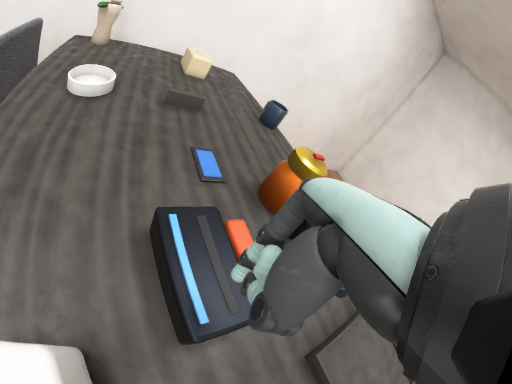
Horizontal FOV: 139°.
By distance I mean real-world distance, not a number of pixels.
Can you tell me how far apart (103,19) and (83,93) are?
1.791 feet

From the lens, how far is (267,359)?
0.25 m

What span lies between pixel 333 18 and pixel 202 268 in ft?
6.05

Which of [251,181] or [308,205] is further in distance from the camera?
[251,181]

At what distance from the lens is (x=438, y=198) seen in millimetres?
2074

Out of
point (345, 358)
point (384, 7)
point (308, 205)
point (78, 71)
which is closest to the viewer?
point (308, 205)

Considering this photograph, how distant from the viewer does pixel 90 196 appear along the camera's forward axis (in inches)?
10.52

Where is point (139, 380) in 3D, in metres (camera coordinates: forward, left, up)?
(0.150, 0.138, -0.223)

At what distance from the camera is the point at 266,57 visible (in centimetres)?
133.3

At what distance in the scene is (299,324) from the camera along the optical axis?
85 millimetres

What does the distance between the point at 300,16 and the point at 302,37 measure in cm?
18.0

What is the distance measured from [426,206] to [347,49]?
2228 mm

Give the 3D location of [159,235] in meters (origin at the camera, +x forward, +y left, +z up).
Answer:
(0.239, 0.120, -0.054)

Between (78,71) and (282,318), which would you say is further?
(78,71)

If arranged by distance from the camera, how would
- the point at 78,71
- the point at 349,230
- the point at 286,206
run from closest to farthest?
the point at 349,230, the point at 286,206, the point at 78,71

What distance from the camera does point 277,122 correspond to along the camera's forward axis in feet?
2.67

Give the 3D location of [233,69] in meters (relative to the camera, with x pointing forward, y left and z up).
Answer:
(1.326, 0.160, 0.874)

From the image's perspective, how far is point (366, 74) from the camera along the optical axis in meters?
1.78

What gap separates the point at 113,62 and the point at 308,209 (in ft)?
2.87

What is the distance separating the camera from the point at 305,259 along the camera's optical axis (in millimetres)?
73

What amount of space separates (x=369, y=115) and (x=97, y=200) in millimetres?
2965

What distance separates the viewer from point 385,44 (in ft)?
4.90

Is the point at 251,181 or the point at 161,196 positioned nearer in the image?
the point at 161,196
